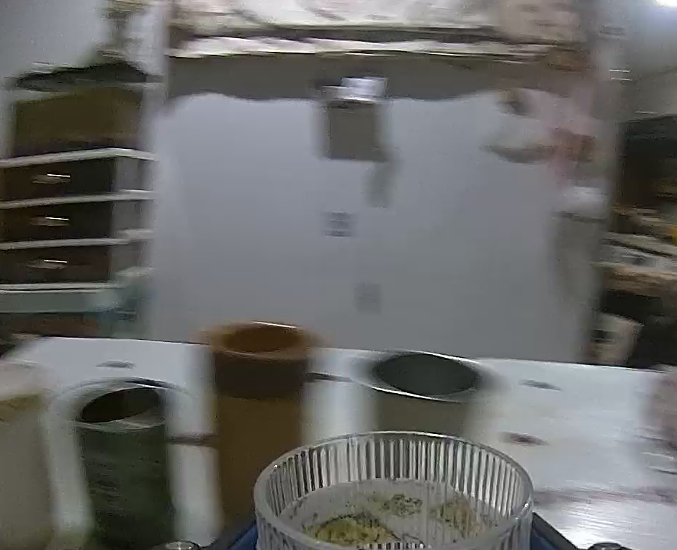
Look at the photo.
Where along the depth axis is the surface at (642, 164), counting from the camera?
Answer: Approximately 3.22 metres.
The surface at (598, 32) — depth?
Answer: Depth: 1.17 metres.
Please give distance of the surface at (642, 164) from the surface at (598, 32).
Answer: Around 2.48 metres, point to point.
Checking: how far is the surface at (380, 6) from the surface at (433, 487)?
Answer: Looks like 1.23 metres.
